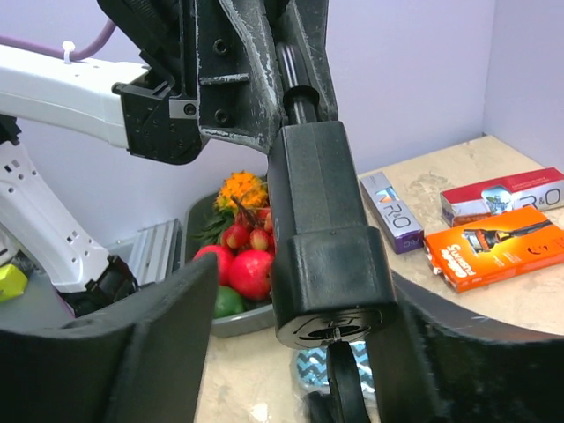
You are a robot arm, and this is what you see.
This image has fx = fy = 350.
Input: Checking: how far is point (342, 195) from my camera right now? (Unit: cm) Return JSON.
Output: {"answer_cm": 8.1}
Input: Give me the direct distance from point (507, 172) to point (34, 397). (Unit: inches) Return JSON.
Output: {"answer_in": 30.0}
